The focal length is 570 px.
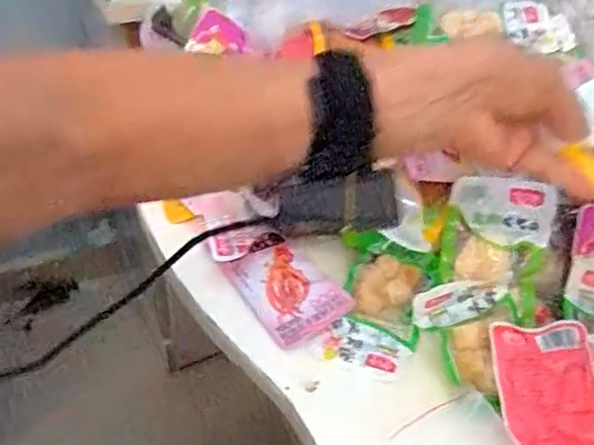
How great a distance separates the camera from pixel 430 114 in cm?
33.6

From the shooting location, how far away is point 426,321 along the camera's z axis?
0.456 metres

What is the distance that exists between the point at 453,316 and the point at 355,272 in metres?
0.093

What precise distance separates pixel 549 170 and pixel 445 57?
0.104 m

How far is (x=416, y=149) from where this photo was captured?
1.150ft

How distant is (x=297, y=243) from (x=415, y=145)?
206mm

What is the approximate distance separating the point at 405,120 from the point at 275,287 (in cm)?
20.6

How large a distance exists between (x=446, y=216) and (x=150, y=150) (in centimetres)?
27.5

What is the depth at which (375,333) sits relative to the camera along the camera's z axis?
18.39 inches

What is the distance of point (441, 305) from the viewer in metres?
0.459

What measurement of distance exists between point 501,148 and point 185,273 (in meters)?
0.300

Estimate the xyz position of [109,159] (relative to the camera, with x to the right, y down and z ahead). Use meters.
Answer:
(-0.099, -0.032, 0.305)

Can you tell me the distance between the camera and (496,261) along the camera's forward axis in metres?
0.483

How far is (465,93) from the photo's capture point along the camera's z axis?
1.087ft

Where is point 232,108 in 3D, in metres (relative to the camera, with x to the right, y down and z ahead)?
(-0.034, -0.059, 0.314)

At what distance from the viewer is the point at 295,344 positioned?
1.493ft

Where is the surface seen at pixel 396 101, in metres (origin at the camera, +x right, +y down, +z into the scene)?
(0.056, -0.065, 0.331)

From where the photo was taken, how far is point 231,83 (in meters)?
0.307
